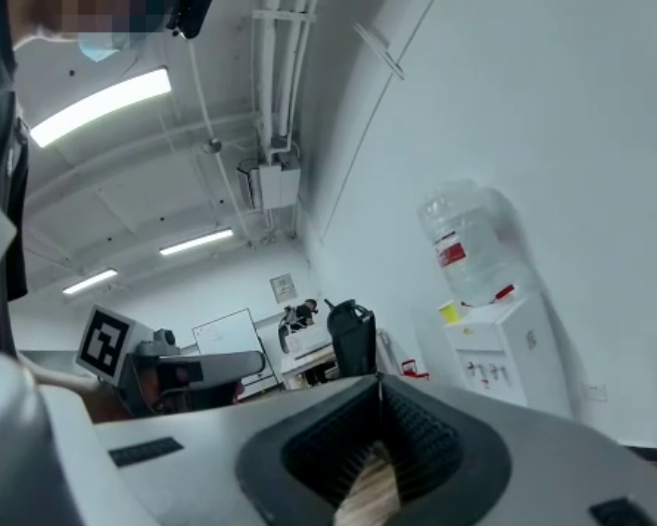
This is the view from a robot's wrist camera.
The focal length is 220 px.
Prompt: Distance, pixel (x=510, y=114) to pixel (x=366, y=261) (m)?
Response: 1.7

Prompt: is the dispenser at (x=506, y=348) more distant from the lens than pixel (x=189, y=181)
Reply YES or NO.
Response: NO

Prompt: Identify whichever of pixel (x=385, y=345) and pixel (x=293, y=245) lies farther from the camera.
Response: pixel (x=293, y=245)

